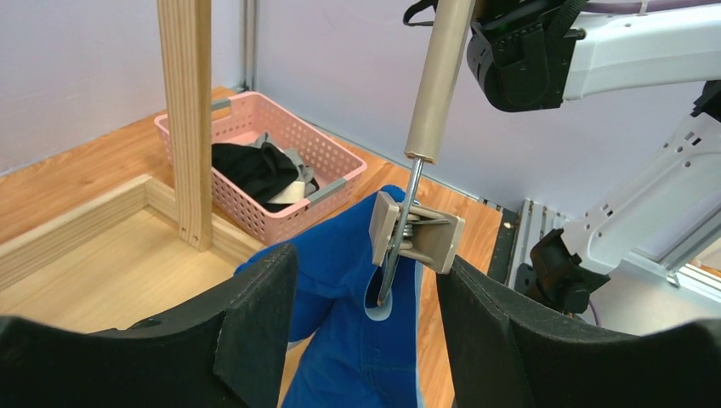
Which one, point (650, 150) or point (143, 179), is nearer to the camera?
point (143, 179)

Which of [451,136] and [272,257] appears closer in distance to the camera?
[272,257]

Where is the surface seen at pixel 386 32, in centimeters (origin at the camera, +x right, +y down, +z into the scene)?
(3.9, -35.2, 73.6)

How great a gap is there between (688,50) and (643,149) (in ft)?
1.49

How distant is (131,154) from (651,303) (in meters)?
0.94

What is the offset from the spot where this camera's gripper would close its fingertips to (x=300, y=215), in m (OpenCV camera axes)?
(-0.094, -0.007, 0.379)

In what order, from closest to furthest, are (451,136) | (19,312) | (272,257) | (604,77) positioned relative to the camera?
1. (272,257)
2. (604,77)
3. (19,312)
4. (451,136)

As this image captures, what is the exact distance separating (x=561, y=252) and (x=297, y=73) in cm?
69.5

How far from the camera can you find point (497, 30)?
0.26m

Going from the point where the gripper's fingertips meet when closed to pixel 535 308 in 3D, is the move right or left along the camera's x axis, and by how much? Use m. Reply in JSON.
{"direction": "right", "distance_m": 0.041}

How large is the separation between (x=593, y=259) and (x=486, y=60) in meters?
0.29

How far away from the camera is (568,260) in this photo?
1.457ft

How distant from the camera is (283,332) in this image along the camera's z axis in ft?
0.41

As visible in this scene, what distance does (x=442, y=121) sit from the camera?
4.64 inches

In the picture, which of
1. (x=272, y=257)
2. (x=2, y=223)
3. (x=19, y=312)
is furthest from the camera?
(x=2, y=223)

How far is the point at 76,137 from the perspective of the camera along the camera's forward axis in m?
0.60

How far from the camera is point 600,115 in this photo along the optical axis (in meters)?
0.65

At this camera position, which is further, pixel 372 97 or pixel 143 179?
pixel 372 97

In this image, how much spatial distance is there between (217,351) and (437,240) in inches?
3.05

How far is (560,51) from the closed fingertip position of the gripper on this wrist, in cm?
23.1

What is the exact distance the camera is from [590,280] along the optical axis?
1.463 feet

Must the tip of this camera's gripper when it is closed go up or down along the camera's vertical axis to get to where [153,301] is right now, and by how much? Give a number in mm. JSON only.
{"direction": "down", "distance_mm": 95}

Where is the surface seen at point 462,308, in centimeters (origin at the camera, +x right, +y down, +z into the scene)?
(2.8, 2.9, 10.7)

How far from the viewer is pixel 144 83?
0.68 meters

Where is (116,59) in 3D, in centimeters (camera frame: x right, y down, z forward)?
(-41.8, -24.9, 60.7)

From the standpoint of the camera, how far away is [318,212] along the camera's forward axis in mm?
574

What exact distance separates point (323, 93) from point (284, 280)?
0.81m
